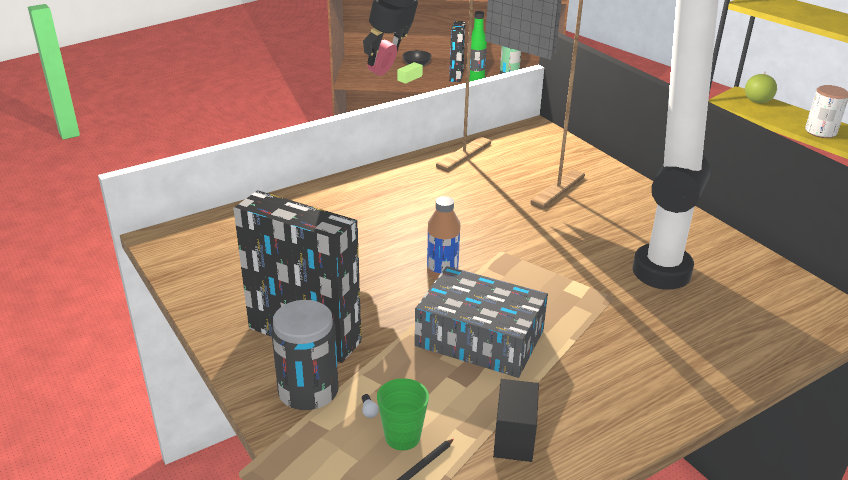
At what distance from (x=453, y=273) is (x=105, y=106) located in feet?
8.277

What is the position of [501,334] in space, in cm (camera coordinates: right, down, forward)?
(11.0, 13.5, 120.2)

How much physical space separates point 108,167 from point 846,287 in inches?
95.17

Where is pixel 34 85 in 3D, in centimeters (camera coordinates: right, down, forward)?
(-163.7, -64.9, 354.4)

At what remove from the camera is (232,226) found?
155.8 cm

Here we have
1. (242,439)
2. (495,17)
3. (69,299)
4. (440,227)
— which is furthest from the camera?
(69,299)

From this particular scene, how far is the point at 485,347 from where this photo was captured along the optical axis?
1.227m

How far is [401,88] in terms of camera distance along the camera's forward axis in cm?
279.7

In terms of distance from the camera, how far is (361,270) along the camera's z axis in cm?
145.0

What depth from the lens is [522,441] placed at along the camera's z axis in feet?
3.546

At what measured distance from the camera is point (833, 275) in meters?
1.427

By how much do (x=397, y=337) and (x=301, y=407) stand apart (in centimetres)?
20.8

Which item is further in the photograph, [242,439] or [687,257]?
[687,257]

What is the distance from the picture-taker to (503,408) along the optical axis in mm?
1085

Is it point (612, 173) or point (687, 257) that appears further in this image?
point (612, 173)

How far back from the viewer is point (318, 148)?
167.8cm

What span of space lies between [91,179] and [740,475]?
7.361 feet
